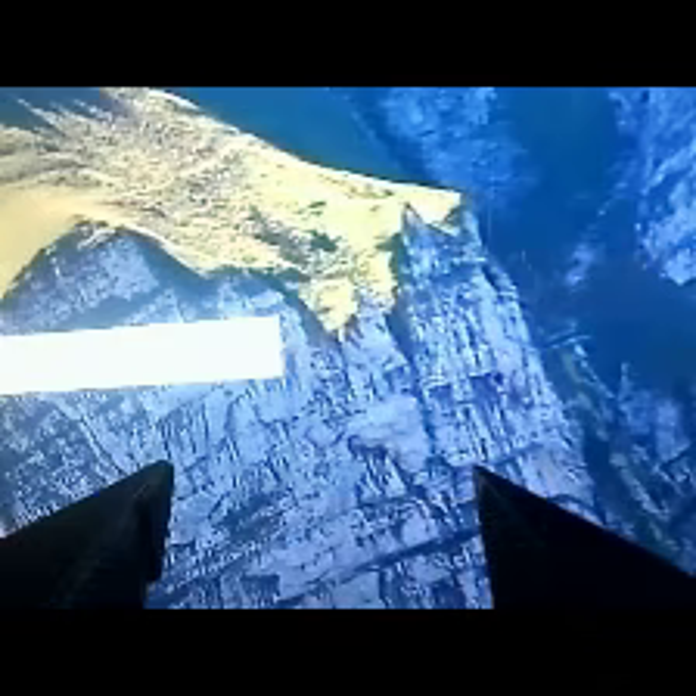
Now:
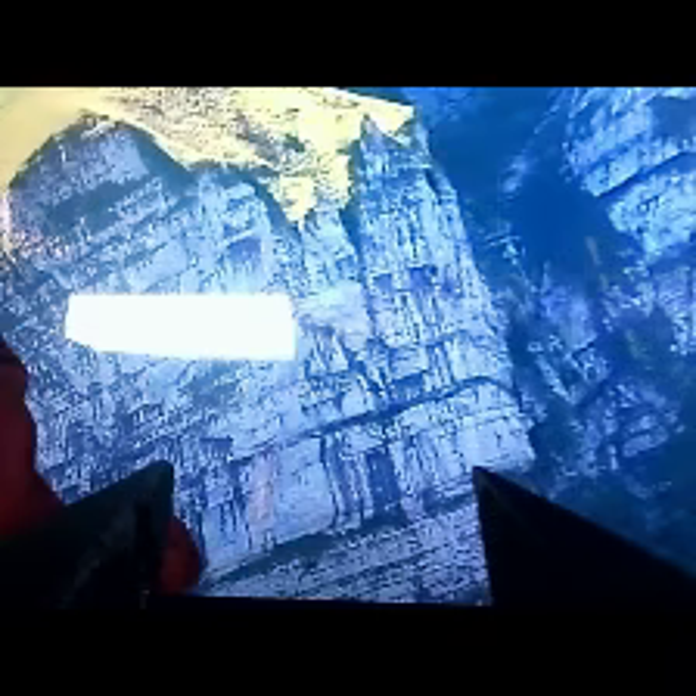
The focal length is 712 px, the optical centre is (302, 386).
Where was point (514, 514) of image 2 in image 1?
on the gripper
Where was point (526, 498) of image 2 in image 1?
on the gripper
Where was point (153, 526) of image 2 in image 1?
on the gripper
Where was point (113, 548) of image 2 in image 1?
on the gripper
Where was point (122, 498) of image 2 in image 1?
on the gripper
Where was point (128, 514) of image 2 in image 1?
on the gripper
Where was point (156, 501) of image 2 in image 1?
on the gripper
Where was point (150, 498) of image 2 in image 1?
on the gripper
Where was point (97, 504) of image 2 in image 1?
on the gripper
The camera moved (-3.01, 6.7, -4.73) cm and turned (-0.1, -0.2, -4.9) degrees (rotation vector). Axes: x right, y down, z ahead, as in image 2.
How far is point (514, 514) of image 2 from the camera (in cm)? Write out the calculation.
In image 1: it moves with the camera, so can't triangulate
Depth ≈ 14.1 cm
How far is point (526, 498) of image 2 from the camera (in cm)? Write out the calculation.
In image 1: it moves with the camera, so can't triangulate
Depth ≈ 14.5 cm
